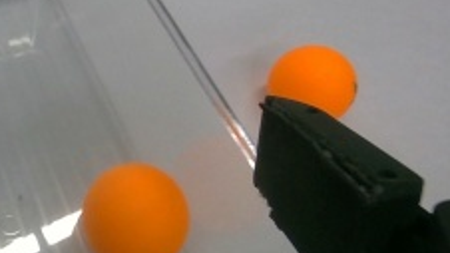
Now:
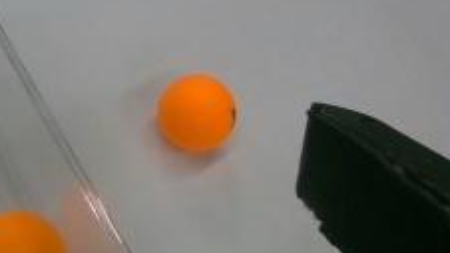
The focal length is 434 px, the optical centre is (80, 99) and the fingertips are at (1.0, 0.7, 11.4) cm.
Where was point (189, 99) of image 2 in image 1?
[306, 71]
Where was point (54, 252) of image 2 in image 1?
[176, 207]
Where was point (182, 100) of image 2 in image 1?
[298, 71]
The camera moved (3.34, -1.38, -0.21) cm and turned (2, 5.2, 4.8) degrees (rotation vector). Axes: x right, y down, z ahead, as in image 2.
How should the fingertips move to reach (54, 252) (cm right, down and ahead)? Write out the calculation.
Same point in image 1: (176, 207)
Lens distortion: small
Without the rotation = (176, 207) rotated by (-2, -5.2, -4.8) degrees = (145, 215)
Disparity in x = 145 - 54 = 91 px
Pixels from centre = 145 - 80 = 65 px
Depth = (focal length * move right - pixels from centre * move ahead) / disparity = (434 * 3.34 - 65 * (-0.21)) / 91 = (1449.56 - (-13.65)) / 91 = 1463.21 / 91 = 16.1 cm
Right of the camera = (x - centre x) * depth / focal length = (54 - 80) * 16.1 / 434 = -1.0 cm
Down from the camera = (y - centre y) * depth / focal length = (252 - 99) * 16.1 / 434 = 5.7 cm
Offset = (right, down, depth) - fingertips = (-1.0, 5.7, 16.1) - (1.0, 0.7, 11.4) = (-2.0, 5.0, 4.7) cm
If I closed now, would that point be between the fingertips? no
